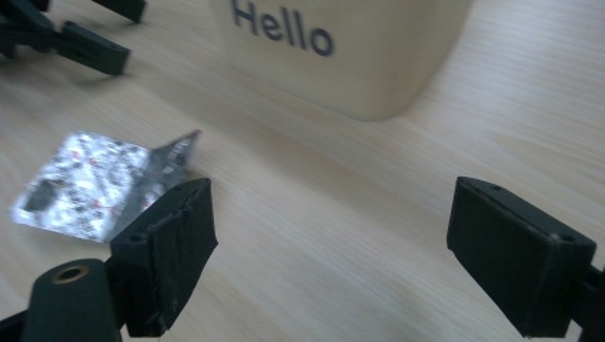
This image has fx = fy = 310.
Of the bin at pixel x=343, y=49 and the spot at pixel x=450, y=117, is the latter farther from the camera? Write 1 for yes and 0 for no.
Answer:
1
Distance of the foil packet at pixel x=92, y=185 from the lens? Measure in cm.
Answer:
14.8 cm or so.
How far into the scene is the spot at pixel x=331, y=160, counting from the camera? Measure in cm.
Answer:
17.3 cm or so.
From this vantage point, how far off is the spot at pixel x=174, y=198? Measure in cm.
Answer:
About 8.1 cm from the camera.
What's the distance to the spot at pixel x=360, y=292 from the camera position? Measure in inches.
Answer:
Around 5.2 in.
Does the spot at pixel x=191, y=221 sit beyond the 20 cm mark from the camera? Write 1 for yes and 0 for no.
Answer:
0
